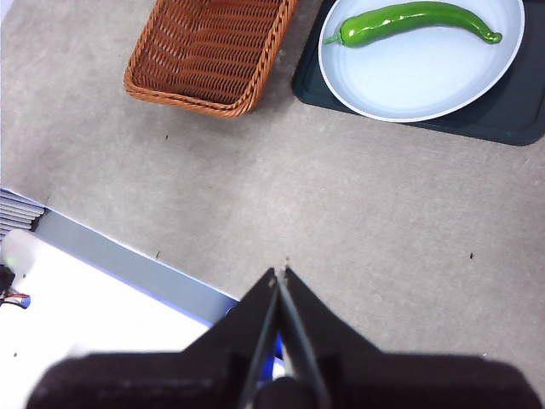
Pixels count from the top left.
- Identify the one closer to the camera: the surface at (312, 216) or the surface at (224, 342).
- the surface at (224, 342)
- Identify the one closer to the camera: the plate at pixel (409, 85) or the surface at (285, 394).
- the surface at (285, 394)
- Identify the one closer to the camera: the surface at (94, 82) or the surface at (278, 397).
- the surface at (278, 397)
